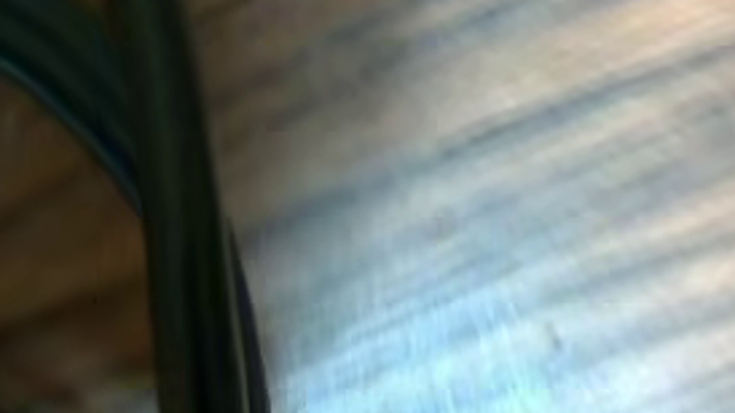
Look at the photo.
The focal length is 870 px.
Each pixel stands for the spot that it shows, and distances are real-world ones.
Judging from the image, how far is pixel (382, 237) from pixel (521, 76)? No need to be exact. Roughly 1 inch
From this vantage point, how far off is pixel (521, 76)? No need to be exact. Roughly 4 inches
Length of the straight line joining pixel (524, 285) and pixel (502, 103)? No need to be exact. Roughly 1 inch
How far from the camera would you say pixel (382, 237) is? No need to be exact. Roughly 4 inches
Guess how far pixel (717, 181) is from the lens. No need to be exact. Roughly 4 inches
